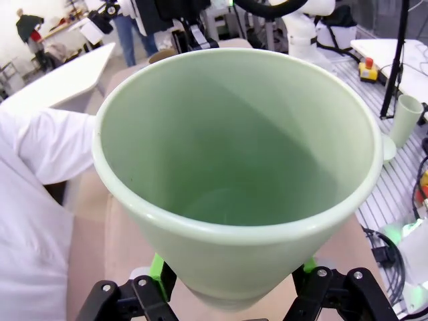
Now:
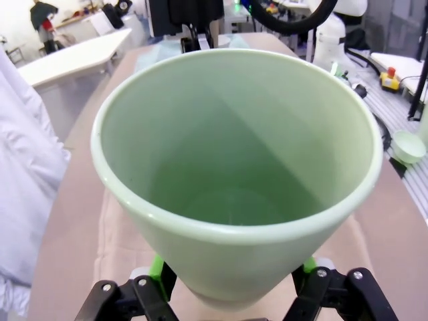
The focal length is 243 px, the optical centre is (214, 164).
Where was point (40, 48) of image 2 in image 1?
[32, 58]
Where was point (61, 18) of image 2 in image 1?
[48, 27]
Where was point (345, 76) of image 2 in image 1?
hidden
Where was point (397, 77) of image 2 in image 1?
[376, 66]
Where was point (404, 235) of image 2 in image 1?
[342, 254]
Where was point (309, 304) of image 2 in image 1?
on the gripper
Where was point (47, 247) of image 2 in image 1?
[72, 275]
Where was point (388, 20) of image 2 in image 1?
out of view
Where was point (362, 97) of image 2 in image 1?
hidden
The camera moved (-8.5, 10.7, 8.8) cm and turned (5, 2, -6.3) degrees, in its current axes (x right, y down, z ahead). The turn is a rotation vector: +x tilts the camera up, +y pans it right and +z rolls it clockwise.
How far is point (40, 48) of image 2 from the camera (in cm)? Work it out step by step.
Same point in image 1: (32, 58)
Lens distortion: too large to triangulate
Depth by eye ≈ 374.1 cm
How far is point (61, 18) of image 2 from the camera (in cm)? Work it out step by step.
Same point in image 1: (48, 27)
Lens distortion: too large to triangulate
Depth by eye ≈ 334.9 cm
